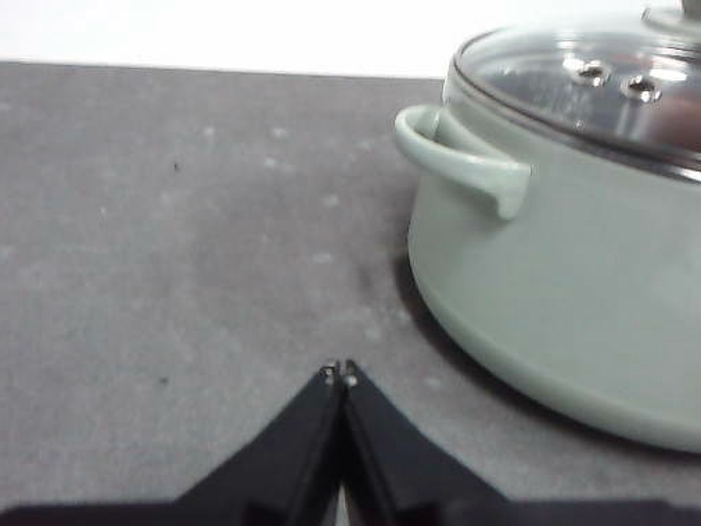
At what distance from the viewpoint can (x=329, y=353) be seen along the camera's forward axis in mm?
328

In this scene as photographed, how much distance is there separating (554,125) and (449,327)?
0.378 ft

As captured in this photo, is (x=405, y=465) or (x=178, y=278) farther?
(x=178, y=278)

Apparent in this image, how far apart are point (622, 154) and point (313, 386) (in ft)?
0.541

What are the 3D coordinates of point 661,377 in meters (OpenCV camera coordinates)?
(0.122, 0.045, 0.250)

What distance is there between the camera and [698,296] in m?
0.232

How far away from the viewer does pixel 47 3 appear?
2.191ft

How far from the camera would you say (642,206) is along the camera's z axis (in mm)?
228

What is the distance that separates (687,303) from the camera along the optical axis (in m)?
0.234

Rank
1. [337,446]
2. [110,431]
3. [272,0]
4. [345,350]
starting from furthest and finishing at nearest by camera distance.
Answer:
[272,0]
[345,350]
[110,431]
[337,446]

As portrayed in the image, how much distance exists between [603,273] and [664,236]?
0.026 metres

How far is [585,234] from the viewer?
24.3 centimetres

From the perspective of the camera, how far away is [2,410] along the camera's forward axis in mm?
272

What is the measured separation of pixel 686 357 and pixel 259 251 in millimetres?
250

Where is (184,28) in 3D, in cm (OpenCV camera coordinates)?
(-19.0, -27.0, 71.9)

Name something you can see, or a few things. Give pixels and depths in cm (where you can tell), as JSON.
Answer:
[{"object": "steamer", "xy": [579, 266], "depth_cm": 24.9}, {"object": "brownish egg", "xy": [696, 126]}]

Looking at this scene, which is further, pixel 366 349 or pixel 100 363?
pixel 366 349

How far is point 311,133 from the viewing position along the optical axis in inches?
23.48
